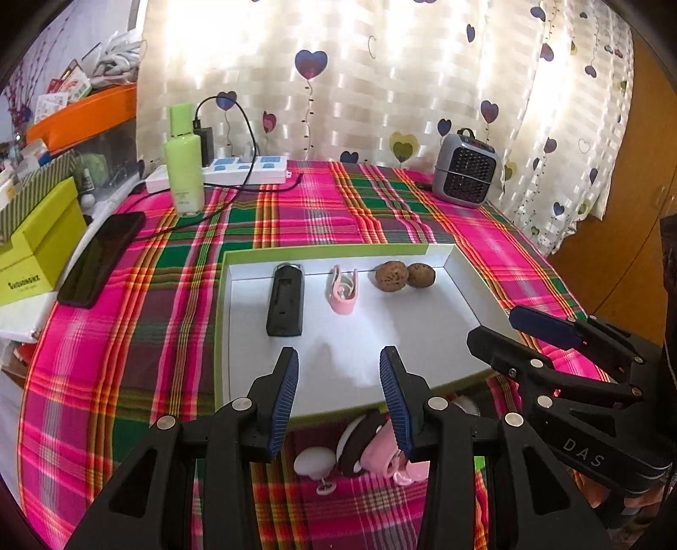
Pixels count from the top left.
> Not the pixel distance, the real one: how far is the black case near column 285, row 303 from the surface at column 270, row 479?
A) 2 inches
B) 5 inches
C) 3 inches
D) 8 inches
B
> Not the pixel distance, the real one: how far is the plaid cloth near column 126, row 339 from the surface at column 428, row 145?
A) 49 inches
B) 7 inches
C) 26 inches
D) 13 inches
C
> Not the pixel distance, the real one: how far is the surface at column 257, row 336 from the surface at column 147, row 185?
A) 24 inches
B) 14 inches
B
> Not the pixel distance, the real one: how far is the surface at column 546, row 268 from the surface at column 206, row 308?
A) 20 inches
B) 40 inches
A
